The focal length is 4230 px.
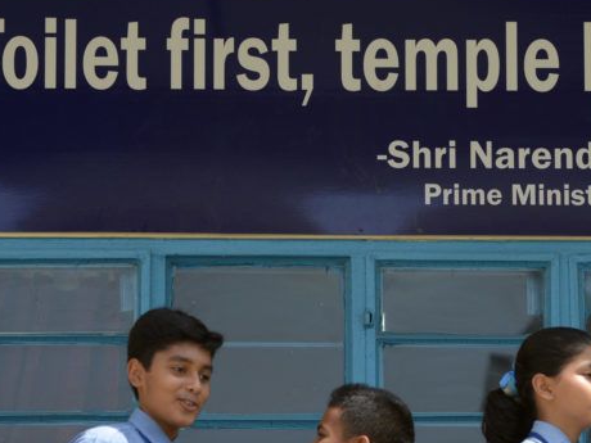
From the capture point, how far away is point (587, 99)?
11.8 m

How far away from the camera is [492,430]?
383 inches

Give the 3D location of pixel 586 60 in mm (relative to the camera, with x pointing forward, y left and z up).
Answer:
(11808, -813, 449)

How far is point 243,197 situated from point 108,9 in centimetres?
66

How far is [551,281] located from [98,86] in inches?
53.7

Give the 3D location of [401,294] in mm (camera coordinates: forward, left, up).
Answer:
(11621, -291, -201)

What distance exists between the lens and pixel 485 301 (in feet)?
38.3

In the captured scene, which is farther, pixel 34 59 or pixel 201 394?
pixel 34 59

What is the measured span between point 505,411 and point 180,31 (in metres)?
2.42

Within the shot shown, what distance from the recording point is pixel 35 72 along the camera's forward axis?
1171 centimetres

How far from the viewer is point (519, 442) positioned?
9679mm

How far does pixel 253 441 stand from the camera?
1153 cm

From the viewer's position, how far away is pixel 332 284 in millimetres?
11641

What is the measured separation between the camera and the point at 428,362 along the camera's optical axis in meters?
11.6

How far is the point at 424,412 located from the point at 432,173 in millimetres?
664

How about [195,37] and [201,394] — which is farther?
[195,37]

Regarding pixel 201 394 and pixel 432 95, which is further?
pixel 432 95

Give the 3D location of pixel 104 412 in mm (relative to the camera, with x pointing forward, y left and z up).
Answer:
(11511, 519, -520)

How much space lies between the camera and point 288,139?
1171 centimetres

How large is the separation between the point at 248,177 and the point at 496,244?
0.71m

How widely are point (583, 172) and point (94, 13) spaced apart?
4.68 feet
